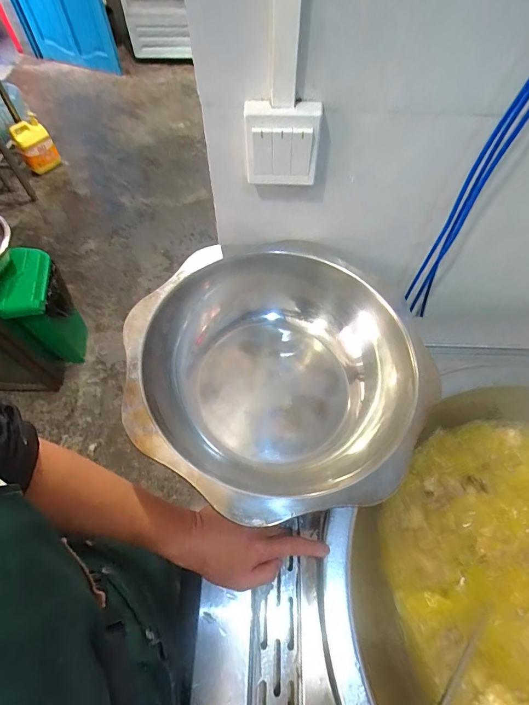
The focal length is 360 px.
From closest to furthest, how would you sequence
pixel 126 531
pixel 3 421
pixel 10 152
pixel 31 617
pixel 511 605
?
pixel 31 617
pixel 3 421
pixel 126 531
pixel 511 605
pixel 10 152

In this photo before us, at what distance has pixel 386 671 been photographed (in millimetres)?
450

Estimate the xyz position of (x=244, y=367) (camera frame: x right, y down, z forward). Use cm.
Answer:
(-3.1, 2.4, 56.2)

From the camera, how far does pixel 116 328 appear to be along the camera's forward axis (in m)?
1.69

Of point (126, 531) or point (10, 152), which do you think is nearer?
point (126, 531)

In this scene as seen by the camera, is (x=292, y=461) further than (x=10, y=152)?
No

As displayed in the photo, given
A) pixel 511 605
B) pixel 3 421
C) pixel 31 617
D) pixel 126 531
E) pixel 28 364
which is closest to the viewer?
pixel 31 617

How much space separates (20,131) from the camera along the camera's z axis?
202.1cm

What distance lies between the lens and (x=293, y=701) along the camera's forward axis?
403 millimetres

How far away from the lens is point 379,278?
0.60 meters

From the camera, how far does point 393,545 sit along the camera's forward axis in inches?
20.25

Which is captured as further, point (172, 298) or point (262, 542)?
point (172, 298)

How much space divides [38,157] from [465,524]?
8.765ft

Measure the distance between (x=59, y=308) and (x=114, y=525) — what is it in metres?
1.14

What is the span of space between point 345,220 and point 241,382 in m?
0.28

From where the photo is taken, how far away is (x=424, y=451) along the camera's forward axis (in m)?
0.54

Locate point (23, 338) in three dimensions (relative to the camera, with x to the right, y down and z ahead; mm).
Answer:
(-862, -50, 1277)

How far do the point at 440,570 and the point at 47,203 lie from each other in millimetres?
2528

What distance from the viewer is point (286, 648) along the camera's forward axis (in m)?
0.42

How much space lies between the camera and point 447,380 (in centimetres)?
53.0

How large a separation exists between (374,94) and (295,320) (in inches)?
11.60

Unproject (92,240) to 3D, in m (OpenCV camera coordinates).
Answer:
(-0.963, -0.628, 2.002)

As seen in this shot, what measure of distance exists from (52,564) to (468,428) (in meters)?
0.56
